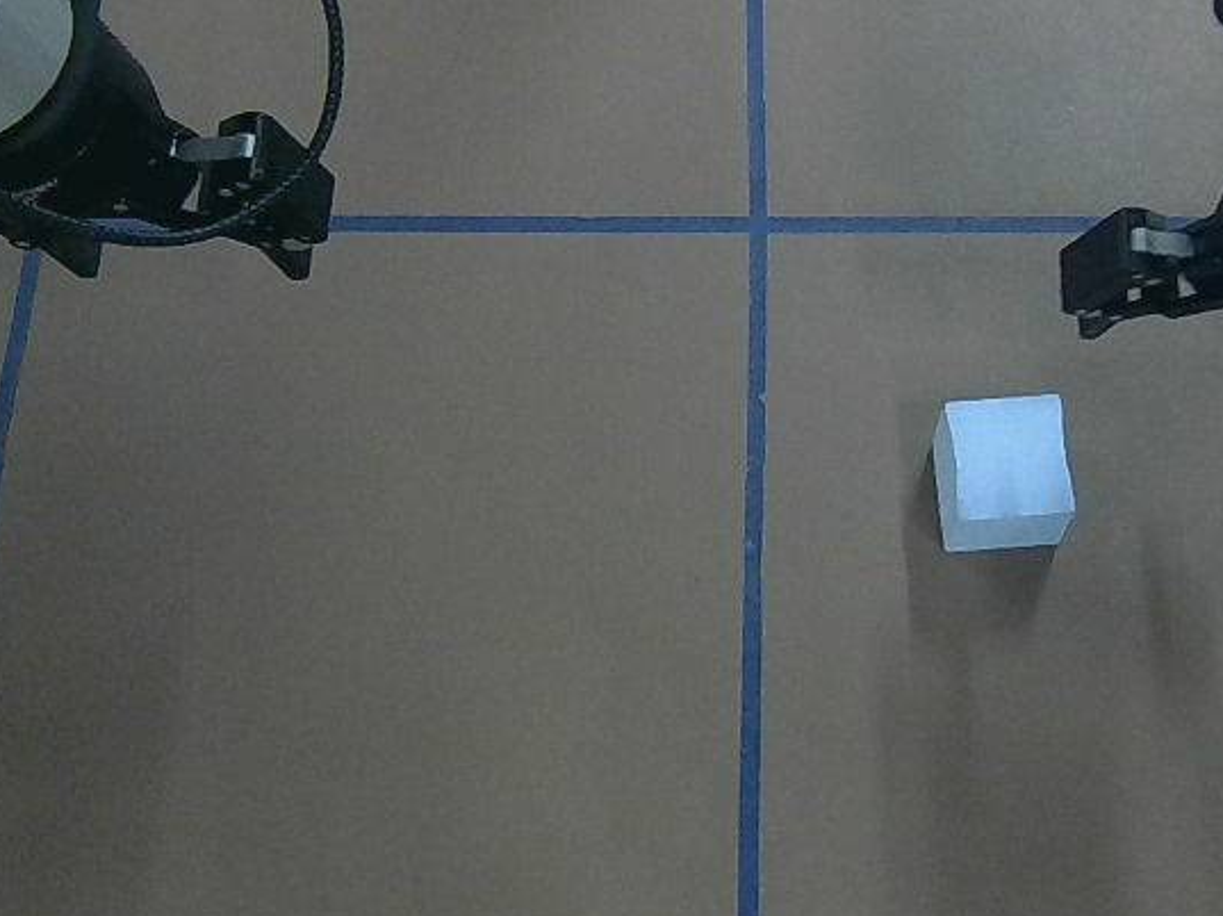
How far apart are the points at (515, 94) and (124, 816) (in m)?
0.44
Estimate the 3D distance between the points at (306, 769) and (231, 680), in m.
0.06
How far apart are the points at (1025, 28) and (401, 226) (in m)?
0.38
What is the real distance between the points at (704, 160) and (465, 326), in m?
0.17
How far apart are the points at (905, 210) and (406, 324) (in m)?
0.28
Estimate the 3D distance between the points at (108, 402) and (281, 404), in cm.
9.3
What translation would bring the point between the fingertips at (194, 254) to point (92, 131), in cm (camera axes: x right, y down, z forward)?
2.3, -2.5, -15.0
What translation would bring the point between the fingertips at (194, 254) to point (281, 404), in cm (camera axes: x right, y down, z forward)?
-2.4, 6.2, 18.8
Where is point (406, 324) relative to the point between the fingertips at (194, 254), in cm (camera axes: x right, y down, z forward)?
3.9, 1.8, 20.6
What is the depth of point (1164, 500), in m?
0.84
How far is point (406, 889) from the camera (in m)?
0.77
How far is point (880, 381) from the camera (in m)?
0.86
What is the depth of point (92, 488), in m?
0.84
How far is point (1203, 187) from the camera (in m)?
0.91
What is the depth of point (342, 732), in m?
0.80
